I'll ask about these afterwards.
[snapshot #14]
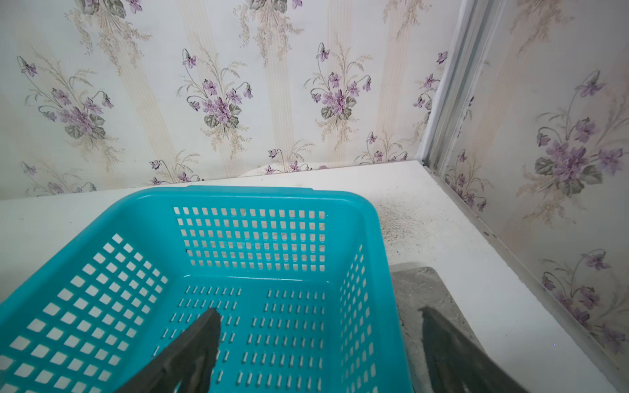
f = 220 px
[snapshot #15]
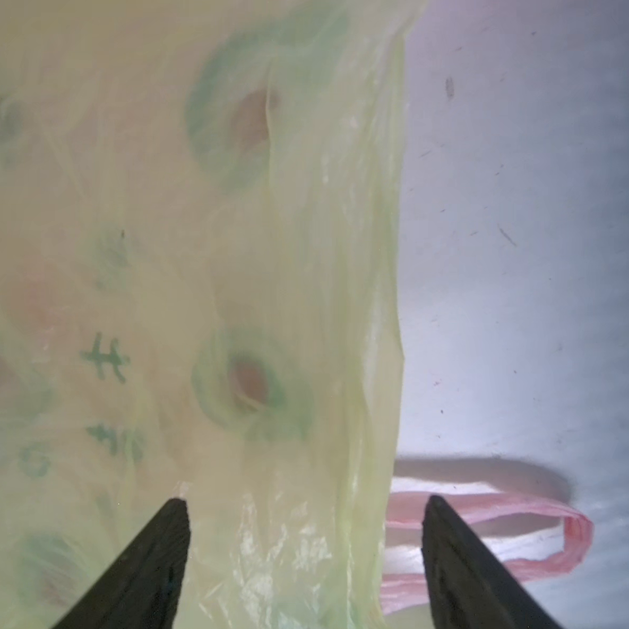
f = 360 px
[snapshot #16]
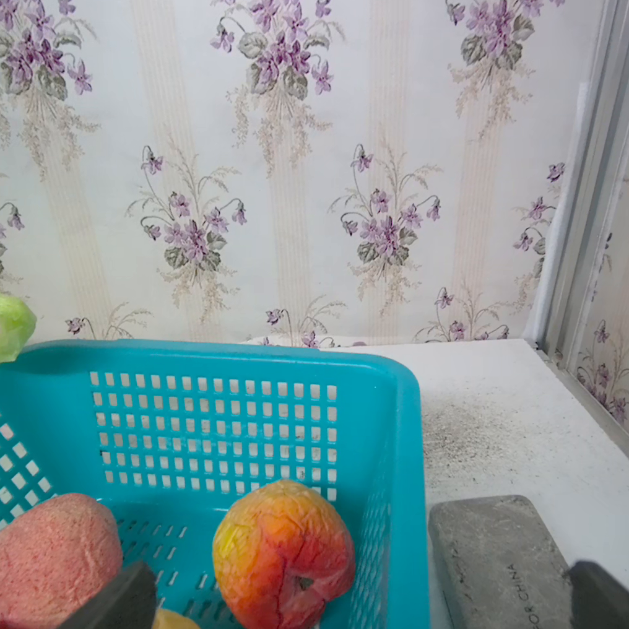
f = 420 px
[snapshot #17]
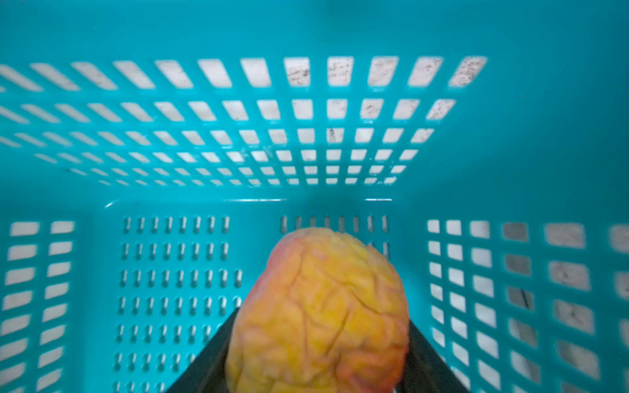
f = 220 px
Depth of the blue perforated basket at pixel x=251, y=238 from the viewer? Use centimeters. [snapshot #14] approx. 25.1 cm
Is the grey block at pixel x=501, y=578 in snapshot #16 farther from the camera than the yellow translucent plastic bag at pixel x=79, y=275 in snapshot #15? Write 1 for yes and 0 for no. 1
